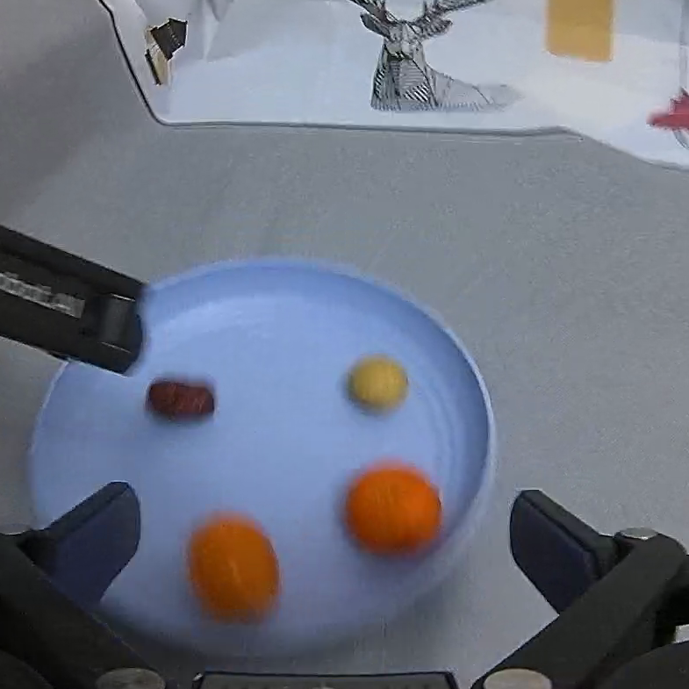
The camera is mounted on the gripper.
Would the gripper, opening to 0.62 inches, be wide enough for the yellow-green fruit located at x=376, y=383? nope
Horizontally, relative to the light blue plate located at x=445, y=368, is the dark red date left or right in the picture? left
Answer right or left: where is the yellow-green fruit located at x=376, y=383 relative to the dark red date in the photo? right
